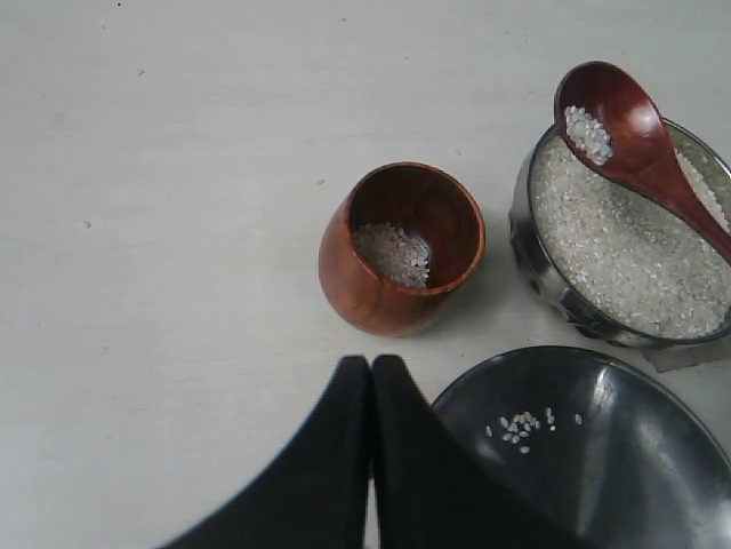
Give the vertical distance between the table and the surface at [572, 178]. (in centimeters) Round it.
5 centimeters
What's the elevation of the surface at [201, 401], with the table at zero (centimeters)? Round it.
0 centimeters
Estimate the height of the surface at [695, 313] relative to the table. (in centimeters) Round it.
6 centimeters
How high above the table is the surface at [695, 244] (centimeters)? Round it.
6 centimeters
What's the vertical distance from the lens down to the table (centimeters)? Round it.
29 centimeters
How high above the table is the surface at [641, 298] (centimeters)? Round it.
6 centimeters
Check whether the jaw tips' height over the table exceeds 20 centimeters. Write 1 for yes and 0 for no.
0
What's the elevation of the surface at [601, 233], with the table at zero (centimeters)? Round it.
6 centimeters
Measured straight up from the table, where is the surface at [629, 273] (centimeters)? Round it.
6 centimeters
